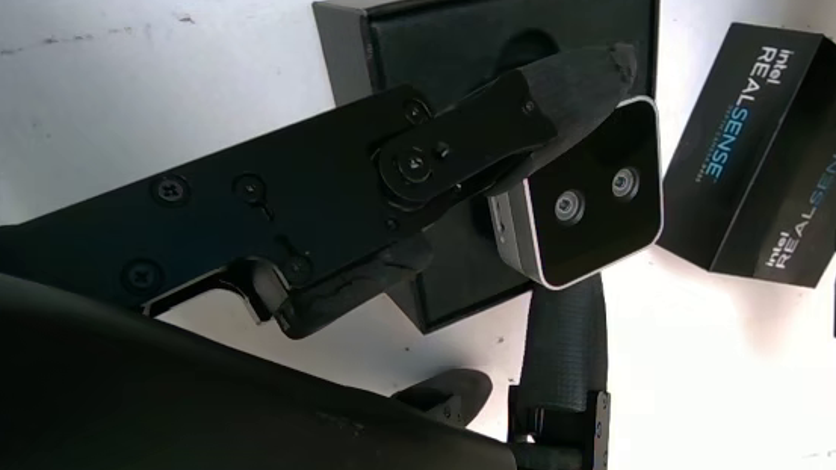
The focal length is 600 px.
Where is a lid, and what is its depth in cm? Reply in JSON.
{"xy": [758, 157], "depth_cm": 22.6}
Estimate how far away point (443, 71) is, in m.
0.144
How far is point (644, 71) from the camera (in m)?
0.175
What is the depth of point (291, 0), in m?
0.156
